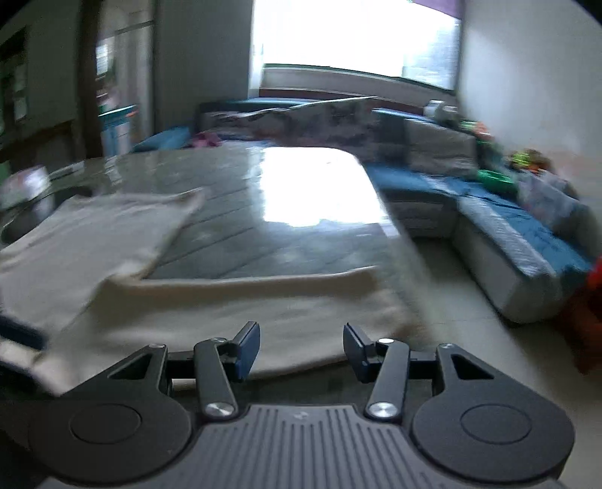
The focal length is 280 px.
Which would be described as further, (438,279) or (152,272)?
(438,279)

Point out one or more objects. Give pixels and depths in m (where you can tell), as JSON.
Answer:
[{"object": "glossy table", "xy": [312, 188], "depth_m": 0.427}, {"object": "window", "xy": [358, 38]}]

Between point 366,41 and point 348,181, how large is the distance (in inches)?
107.03

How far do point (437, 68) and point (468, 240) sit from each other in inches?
86.82

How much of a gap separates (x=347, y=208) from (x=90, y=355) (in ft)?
1.114

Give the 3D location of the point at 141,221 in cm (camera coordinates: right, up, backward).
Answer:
(-19.7, 4.9, -30.0)

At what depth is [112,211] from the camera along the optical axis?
0.325 metres

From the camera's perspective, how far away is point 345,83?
2286mm

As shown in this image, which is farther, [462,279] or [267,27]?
[267,27]

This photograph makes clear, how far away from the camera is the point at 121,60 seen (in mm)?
2653

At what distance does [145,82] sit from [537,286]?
5.116m

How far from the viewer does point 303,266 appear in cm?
26.1

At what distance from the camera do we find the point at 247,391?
0.506 feet

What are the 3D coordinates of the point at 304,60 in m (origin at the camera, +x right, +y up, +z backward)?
(0.037, 2.007, -2.247)

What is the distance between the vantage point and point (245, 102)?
175.1cm

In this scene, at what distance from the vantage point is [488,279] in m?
1.214

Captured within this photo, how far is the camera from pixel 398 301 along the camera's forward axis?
0.734 ft

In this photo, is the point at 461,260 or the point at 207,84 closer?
the point at 461,260
